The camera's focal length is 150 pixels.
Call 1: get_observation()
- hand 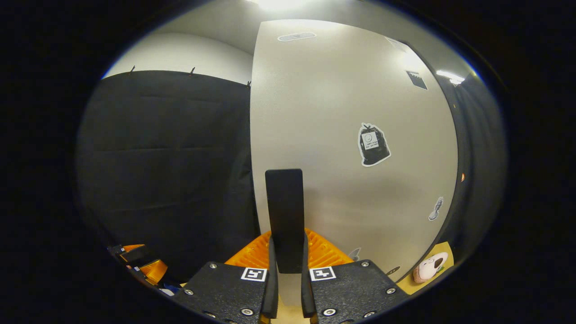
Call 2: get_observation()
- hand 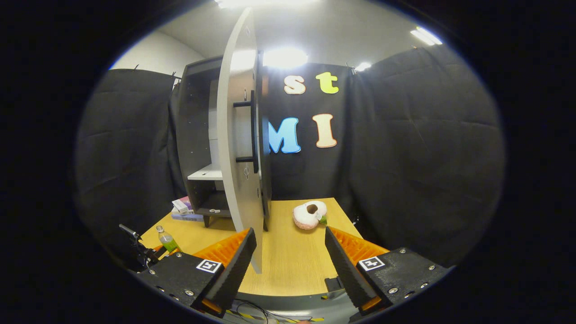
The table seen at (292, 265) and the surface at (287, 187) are 72.5 cm apart.
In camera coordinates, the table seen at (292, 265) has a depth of 42.5 cm.
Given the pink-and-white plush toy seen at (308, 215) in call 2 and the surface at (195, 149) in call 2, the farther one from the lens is the pink-and-white plush toy seen at (308, 215) in call 2.
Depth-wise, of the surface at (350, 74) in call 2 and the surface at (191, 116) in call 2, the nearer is the surface at (191, 116) in call 2.
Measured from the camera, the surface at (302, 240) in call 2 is 56.5 cm away.
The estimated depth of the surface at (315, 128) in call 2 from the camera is 106.4 cm.
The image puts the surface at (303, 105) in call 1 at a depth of 16.9 cm.
